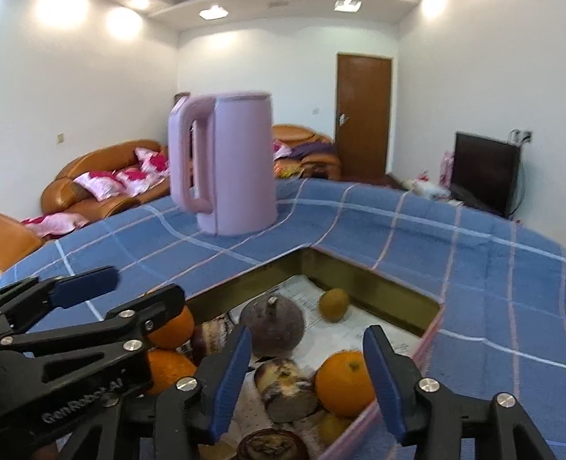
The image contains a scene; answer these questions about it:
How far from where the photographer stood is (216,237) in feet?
1.326

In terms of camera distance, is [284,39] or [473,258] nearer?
[473,258]

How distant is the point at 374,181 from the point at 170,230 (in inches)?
164.36

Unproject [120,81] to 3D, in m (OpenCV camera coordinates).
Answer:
(-2.108, -1.957, 2.695)

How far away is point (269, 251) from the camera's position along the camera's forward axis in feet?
1.179

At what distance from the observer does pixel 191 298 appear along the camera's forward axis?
196 mm

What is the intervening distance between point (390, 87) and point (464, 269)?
4.386 m

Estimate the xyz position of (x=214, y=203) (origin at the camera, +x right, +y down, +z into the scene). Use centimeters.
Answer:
(-10.2, -4.0, 39.7)

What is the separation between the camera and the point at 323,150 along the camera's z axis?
3516 millimetres

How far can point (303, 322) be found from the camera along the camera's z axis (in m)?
0.191

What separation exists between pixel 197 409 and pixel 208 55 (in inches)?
194.03

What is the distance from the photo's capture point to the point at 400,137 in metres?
3.649

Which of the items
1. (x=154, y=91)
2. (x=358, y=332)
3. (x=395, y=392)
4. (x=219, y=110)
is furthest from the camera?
(x=154, y=91)

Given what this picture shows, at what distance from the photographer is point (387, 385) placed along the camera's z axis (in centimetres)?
7.2

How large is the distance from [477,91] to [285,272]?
7.525 ft

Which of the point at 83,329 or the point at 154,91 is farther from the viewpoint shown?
the point at 154,91

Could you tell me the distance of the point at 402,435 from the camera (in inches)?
2.08
